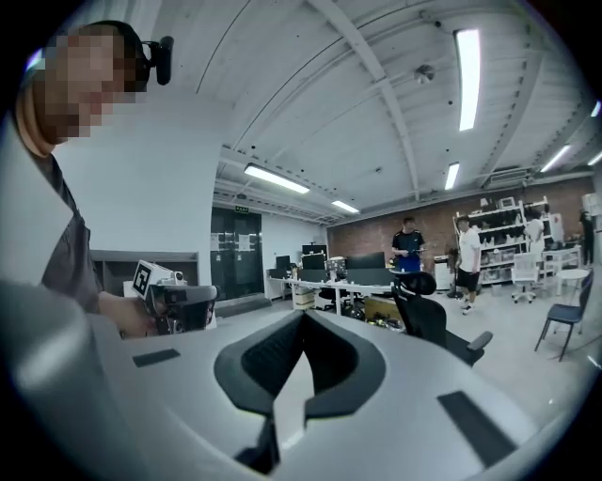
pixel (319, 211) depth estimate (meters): 4.3
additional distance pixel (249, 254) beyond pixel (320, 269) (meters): 1.4
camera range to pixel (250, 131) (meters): 1.6
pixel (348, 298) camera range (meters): 2.9
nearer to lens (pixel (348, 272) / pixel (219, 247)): pixel (348, 272)
